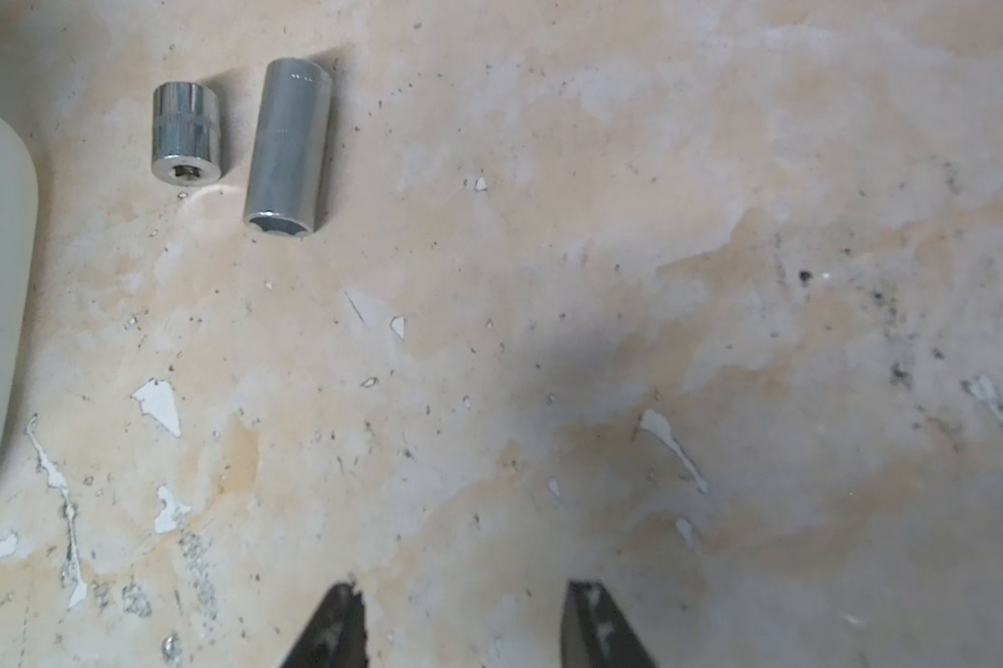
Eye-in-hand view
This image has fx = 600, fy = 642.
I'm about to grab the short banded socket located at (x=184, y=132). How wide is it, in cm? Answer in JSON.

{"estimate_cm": 1.9}

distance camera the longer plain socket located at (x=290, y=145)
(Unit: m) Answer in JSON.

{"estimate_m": 0.168}

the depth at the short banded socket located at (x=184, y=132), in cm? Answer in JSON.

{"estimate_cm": 18.0}

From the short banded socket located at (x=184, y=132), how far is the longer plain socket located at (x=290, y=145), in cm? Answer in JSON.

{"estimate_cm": 3.8}

